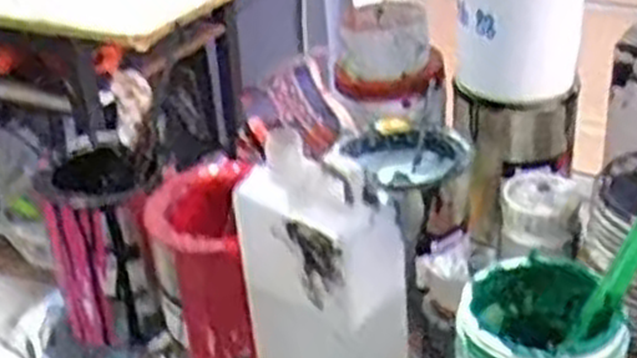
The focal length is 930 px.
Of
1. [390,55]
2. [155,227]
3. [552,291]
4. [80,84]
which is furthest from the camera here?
[80,84]

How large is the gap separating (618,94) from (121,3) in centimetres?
148.0

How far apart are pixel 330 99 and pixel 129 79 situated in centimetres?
16.9

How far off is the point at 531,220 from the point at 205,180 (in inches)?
9.95

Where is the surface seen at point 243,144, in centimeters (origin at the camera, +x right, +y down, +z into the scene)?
(-6.1, -2.8, 75.8)

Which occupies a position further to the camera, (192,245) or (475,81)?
(475,81)

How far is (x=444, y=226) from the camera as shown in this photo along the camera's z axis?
2.257ft

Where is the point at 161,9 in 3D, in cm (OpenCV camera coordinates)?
(-33.7, -36.5, 201.0)

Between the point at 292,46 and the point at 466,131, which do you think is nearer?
the point at 466,131

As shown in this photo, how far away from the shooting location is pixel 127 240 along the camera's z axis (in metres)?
0.738

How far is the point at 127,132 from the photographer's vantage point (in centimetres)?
78.4

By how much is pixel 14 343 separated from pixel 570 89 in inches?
20.32

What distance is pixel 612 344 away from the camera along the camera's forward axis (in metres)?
0.526

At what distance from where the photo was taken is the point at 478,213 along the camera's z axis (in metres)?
0.834

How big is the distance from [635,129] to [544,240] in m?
0.143

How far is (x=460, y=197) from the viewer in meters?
0.702

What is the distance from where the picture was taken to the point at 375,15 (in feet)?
2.808

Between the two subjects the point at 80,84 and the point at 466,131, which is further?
the point at 80,84

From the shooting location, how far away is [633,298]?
0.659 m

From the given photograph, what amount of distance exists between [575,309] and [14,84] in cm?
149.8

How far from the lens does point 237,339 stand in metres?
0.666

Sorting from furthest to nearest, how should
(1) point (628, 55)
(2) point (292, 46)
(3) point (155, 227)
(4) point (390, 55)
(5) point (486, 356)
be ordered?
(2) point (292, 46) > (4) point (390, 55) > (1) point (628, 55) > (3) point (155, 227) > (5) point (486, 356)

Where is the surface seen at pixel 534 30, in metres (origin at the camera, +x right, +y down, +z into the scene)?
(0.172, -0.119, 0.732)
